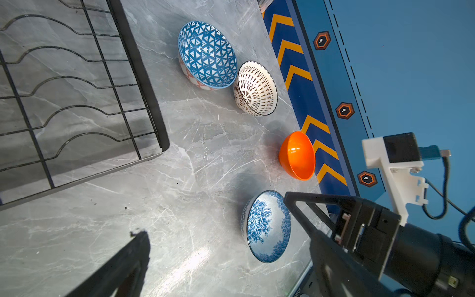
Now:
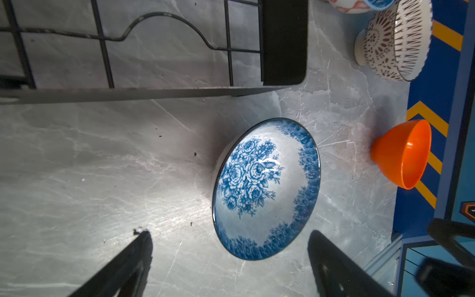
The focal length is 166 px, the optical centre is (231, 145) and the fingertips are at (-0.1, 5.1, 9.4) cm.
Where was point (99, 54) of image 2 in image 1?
[42, 169]
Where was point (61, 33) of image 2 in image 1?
[16, 166]
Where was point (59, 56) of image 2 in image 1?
[14, 177]
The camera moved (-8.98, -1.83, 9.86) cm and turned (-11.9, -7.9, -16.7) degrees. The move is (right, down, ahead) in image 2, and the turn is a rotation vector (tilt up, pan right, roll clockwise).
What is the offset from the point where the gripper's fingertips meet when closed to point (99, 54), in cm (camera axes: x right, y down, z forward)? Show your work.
In image 1: (42, 169)
Lens distortion: small, but non-square pixels can throw off triangulation
Depth by eye ≈ 12.2 cm
Right of the camera ≈ -9.7 cm
Down from the camera ≈ -6.3 cm
From the fingertips = (right, down, depth) - fingertips = (-9.7, -6.3, 12.2) - (-0.1, 5.1, 9.4) = (-9.6, -11.4, 2.8) cm
Between the fingers? no
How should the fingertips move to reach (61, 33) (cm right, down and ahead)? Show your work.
In image 1: (16, 166)
Lens distortion: small, but non-square pixels can throw off triangulation
Depth by eye ≈ 11.2 cm
Right of the camera ≈ -11.5 cm
Down from the camera ≈ -7.1 cm
From the fingertips = (right, down, depth) - fingertips = (-11.5, -7.1, 11.2) - (-0.1, 5.1, 9.4) = (-11.4, -12.2, 1.8) cm
Between the fingers? no
